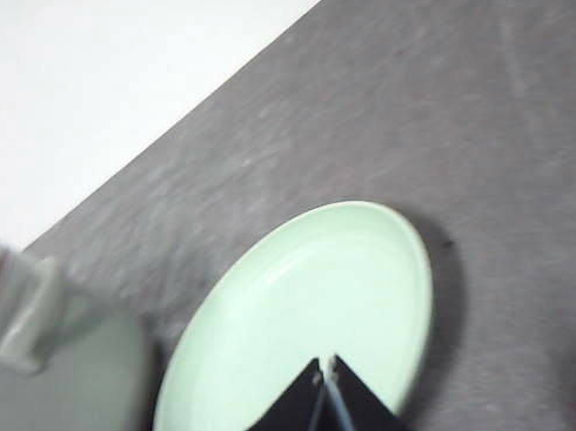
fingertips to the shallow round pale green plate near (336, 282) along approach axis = 7.5 inches.
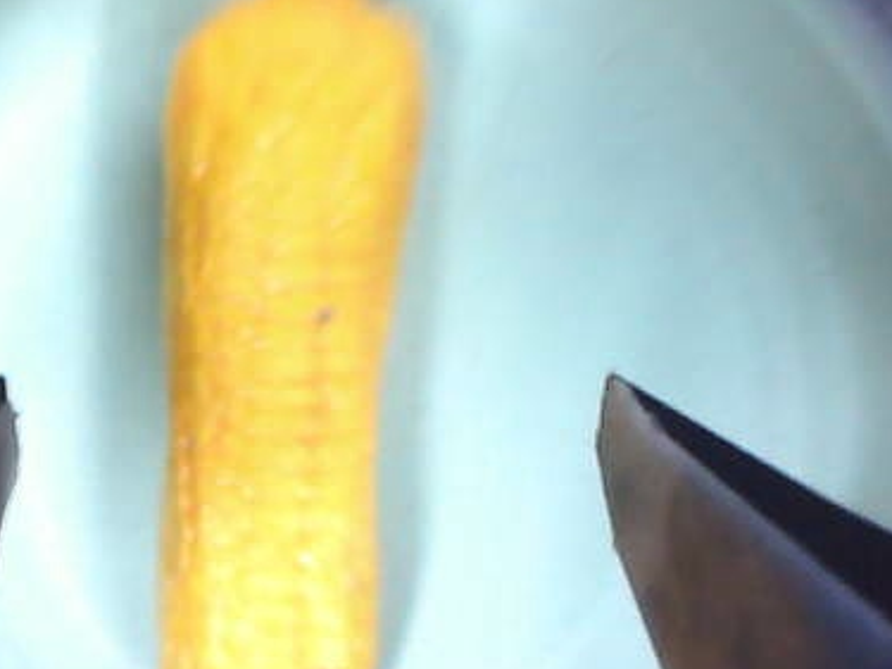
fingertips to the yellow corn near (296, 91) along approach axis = 1.1 inches.
